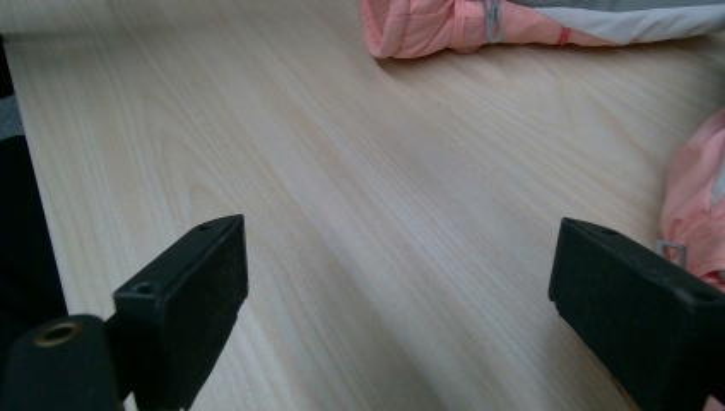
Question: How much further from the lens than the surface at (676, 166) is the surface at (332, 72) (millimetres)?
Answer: 73 mm

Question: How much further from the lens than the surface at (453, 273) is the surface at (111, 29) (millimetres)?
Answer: 114 mm

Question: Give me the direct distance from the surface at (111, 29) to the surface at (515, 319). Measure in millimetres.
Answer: 315 mm

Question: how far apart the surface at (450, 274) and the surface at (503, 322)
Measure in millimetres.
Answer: 26 mm

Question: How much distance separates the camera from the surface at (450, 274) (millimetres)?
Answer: 149 mm

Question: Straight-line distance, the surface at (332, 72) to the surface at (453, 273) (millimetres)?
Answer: 135 mm

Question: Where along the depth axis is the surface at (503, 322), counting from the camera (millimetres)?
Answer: 138 mm

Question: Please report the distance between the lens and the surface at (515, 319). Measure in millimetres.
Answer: 138 mm

